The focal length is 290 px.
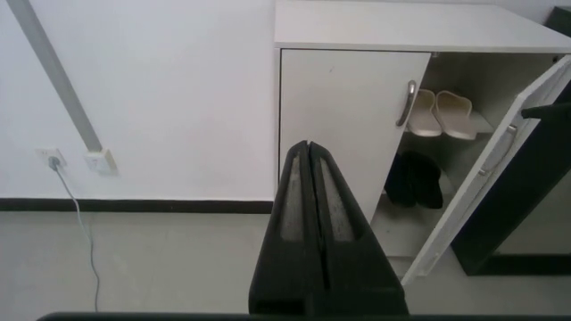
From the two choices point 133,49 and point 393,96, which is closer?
point 393,96

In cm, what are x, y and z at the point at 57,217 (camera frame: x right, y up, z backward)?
(-82.4, -19.2, -104.7)

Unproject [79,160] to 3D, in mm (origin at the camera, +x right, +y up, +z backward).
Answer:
(-640, 11, -903)

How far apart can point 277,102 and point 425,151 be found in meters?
0.605

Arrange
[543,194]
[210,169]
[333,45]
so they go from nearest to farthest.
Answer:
[333,45], [543,194], [210,169]

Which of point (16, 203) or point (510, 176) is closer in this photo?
point (510, 176)

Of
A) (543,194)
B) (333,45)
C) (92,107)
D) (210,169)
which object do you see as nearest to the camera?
(333,45)

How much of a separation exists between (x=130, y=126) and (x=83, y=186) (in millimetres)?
348

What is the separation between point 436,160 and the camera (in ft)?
2.738

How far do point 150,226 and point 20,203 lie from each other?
0.478 meters

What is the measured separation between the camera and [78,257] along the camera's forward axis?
37.16 inches

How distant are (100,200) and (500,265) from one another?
1367 mm

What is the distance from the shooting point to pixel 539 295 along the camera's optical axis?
909 mm

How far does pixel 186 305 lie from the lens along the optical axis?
2.778 feet

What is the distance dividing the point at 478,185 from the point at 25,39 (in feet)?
3.433

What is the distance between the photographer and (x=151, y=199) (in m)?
1.023

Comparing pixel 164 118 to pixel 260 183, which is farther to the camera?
pixel 260 183

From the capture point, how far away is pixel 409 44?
0.418 m

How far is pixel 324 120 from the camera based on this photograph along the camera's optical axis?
500 millimetres

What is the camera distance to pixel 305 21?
469 mm

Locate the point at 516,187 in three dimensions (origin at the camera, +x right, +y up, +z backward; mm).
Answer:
(565, -57, -698)

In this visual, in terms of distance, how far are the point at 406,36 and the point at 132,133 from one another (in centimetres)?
74.5

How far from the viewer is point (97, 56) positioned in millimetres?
685
